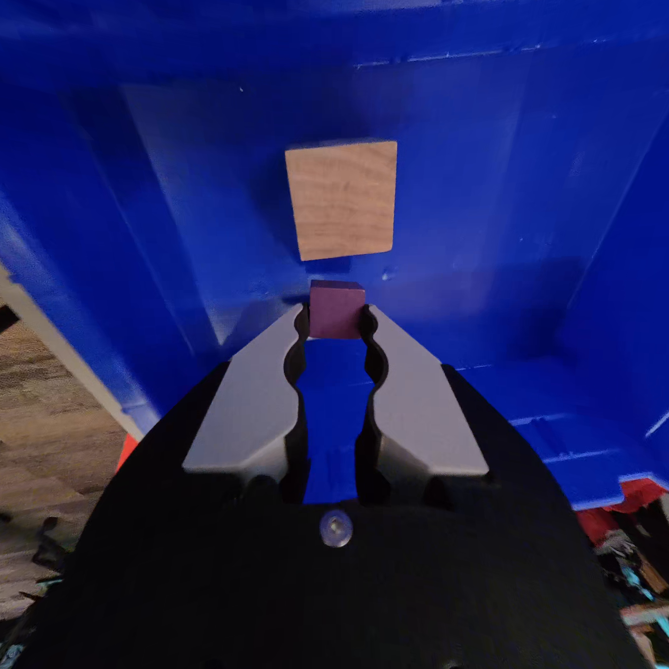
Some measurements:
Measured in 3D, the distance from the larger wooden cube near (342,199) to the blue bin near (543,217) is 127 mm.
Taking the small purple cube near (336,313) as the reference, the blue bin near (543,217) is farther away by 23 mm.
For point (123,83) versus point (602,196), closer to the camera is point (123,83).
